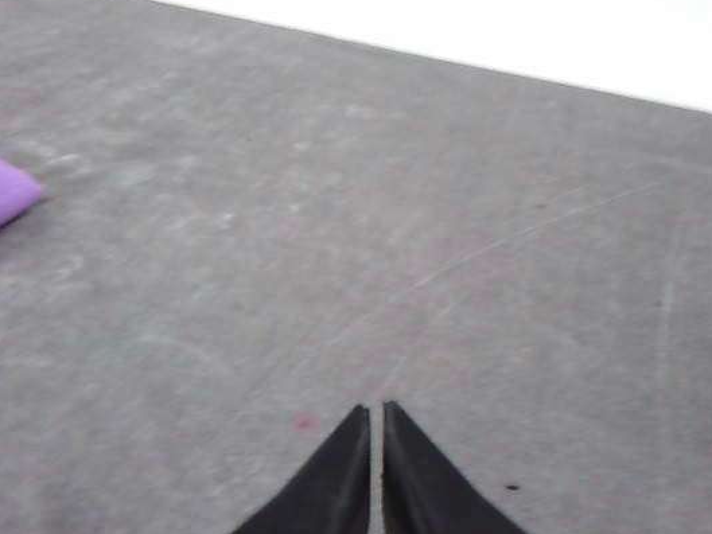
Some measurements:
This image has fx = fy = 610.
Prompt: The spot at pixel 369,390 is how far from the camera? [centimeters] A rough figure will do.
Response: Roughly 28 cm from the viewpoint.

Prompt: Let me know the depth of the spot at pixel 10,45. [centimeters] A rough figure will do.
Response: It's roughly 57 cm from the lens.

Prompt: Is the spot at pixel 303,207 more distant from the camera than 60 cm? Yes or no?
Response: no

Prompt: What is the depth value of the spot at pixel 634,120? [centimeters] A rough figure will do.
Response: The camera is 60 cm from the spot at pixel 634,120.

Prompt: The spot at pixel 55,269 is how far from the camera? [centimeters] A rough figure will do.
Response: Somewhere near 32 cm.

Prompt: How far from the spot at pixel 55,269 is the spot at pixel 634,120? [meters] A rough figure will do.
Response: 0.53 m

